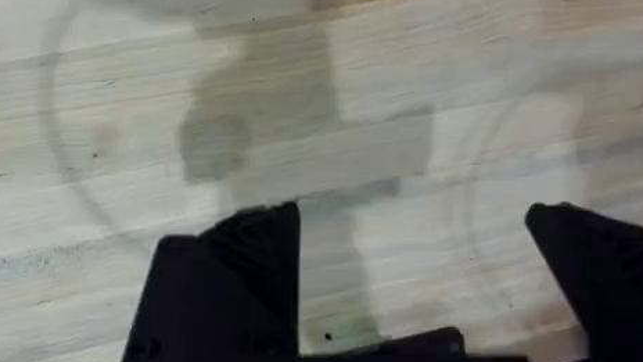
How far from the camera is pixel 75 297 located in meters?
0.39

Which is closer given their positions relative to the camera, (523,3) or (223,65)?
(223,65)

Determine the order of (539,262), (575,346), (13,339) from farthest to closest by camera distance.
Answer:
(575,346) → (539,262) → (13,339)

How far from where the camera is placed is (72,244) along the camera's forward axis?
380mm

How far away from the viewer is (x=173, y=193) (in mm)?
385

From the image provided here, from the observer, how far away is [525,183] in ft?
1.45

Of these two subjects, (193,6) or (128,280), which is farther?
(128,280)

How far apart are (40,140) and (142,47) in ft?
0.33

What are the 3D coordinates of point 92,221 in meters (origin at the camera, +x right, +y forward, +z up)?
(-0.175, 0.378, -0.031)

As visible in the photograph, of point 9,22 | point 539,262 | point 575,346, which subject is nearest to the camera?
point 9,22

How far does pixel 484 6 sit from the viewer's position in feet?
1.29

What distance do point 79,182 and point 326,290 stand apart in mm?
215

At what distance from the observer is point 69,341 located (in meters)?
0.40

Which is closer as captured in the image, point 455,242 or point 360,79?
point 360,79

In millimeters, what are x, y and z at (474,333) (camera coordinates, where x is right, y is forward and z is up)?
(140, 472, -140)

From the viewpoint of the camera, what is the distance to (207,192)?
389 mm

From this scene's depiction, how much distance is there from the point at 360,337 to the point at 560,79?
0.903 feet

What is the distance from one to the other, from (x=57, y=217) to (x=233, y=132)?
14.7 cm

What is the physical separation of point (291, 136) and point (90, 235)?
0.565 feet

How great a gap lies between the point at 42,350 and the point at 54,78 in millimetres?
217

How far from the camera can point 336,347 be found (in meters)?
0.45

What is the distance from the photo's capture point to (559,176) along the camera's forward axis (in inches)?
17.53

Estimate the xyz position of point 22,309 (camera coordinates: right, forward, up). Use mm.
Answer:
(-234, 386, -101)
